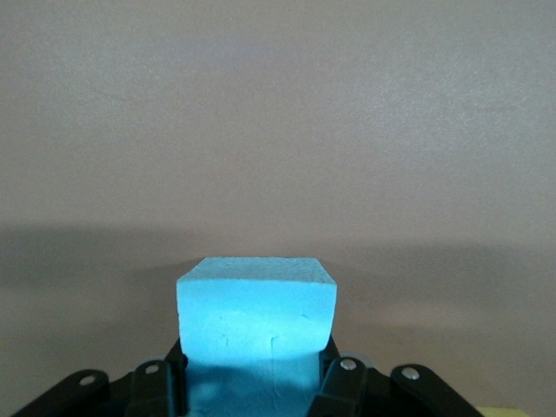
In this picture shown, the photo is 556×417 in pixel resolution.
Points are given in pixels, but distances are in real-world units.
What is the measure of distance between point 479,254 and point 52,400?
203mm

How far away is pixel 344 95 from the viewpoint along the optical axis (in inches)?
6.97

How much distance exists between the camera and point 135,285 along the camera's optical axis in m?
0.18

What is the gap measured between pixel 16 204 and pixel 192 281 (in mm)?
130

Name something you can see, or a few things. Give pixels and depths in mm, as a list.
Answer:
- blue block [258, 317]: 119 mm

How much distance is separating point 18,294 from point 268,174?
154 mm

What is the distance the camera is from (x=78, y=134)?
17.6cm

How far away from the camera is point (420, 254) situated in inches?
7.36

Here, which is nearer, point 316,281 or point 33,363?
point 316,281

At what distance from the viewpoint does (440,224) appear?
0.18m

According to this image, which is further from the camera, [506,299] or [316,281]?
[506,299]

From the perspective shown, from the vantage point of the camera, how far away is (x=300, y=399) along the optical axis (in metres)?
0.12

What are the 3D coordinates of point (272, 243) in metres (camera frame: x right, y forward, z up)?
(-0.004, 0.184, -0.018)

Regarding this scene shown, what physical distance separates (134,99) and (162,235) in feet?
0.24

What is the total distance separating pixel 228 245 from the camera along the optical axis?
0.601ft

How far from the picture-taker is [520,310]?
192mm

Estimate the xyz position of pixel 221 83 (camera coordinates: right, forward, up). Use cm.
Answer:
(-3.0, 17.5, 6.6)
